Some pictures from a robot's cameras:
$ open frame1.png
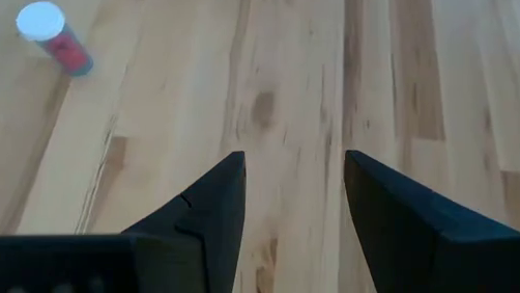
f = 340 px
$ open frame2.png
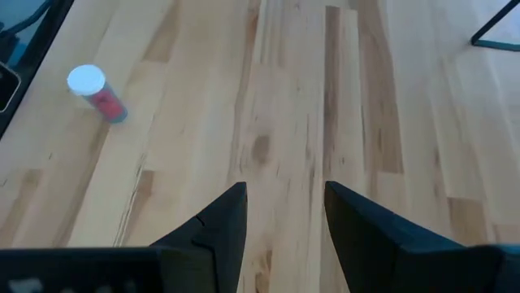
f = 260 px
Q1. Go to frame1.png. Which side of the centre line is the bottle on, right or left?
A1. Left

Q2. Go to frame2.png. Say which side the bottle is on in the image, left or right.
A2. Left

